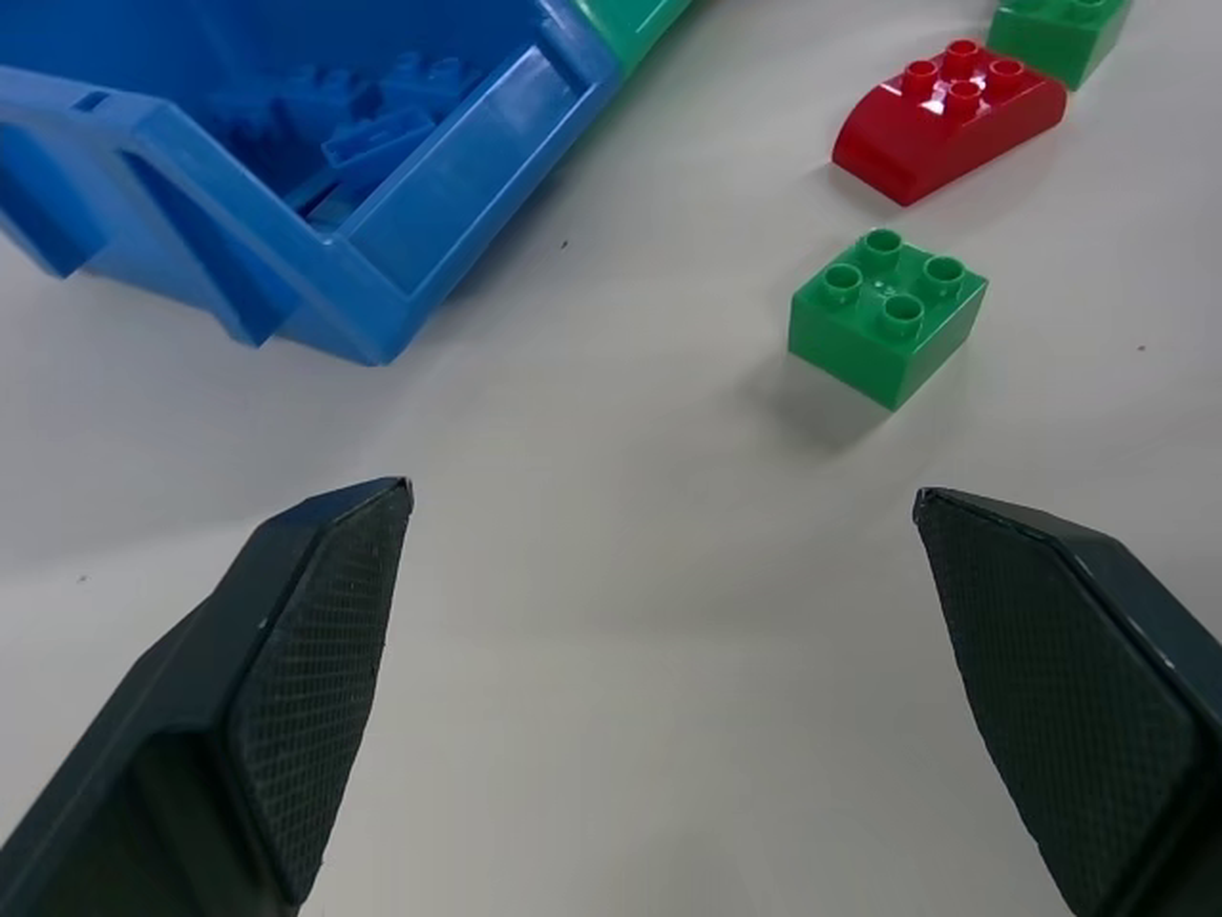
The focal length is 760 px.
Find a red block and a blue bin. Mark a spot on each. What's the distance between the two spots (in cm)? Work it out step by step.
Red block: pixel (965, 106), depth ≈ 20.3 cm
Blue bin: pixel (281, 153), depth ≈ 27.0 cm
Difference across the image ≈ 21.5 cm
Depth difference = 27.0 − 20.3 = 6.7 cm
Total distance = √(difference across the image² + depth difference²) = √(21.5² + 6.7²) = 22.5 cm
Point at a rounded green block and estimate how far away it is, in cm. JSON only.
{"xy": [631, 33], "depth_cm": 22.7}
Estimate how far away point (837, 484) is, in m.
0.17
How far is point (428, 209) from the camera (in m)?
0.19
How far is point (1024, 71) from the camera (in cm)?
21.3
